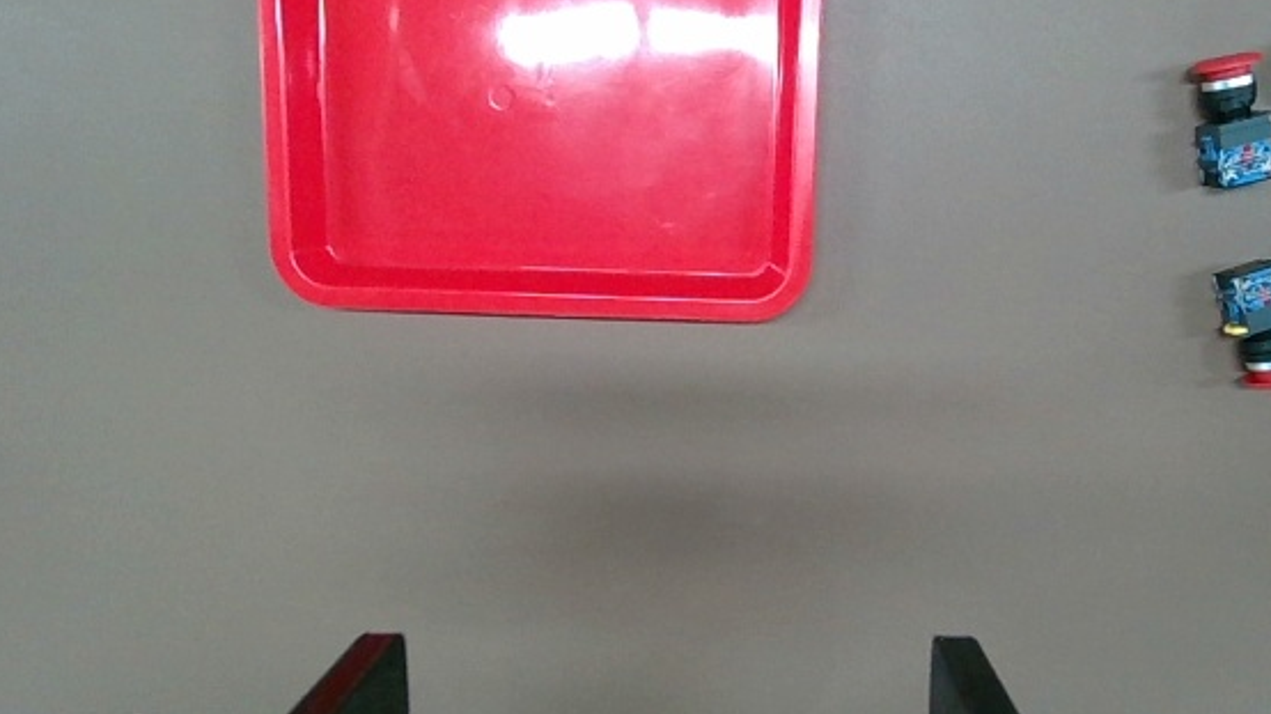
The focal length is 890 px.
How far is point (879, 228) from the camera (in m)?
0.570
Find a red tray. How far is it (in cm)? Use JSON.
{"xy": [540, 70], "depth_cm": 55.4}
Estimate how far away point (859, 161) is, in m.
0.563
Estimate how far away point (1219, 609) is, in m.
0.611
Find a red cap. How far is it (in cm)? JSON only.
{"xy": [1228, 67], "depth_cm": 52.7}
